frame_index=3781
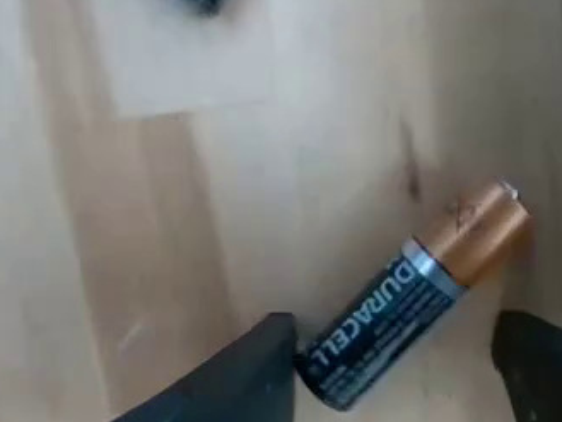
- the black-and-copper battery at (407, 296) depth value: 9.0 centimetres.
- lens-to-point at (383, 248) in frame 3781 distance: 9.9 centimetres.
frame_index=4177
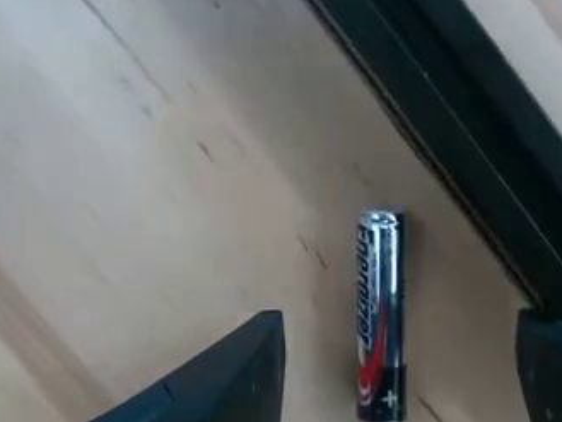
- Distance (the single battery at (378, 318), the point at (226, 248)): 3.4 centimetres.
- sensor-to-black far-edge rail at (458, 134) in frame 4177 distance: 10.2 centimetres.
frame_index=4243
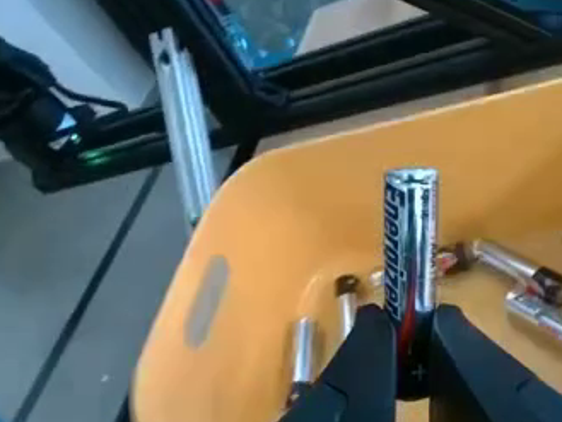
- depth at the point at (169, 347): 24.2 centimetres.
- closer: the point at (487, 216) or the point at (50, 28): The point at (487, 216).
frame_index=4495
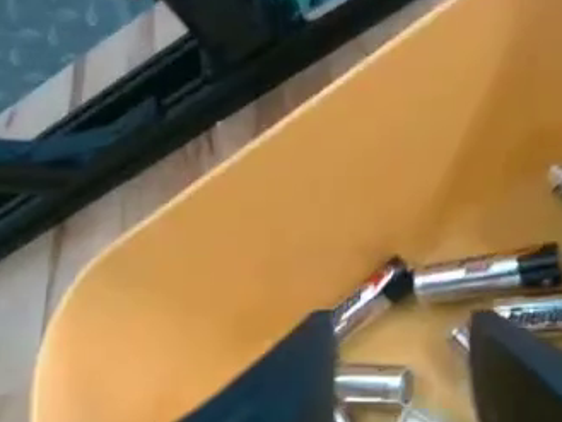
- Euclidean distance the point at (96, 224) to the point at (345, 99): 22.9 centimetres.
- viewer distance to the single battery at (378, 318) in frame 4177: 10.9 centimetres.
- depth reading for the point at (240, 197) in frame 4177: 11.7 centimetres.
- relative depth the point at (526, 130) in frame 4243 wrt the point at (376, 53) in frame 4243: -18.3 centimetres.
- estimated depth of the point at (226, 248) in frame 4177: 11.7 centimetres.
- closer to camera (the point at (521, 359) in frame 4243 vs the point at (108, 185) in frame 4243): The point at (521, 359) in frame 4243.
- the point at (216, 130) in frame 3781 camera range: 10.0 centimetres.
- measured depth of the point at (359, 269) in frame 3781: 10.0 centimetres.
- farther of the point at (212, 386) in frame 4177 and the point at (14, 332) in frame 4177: The point at (14, 332) in frame 4177.
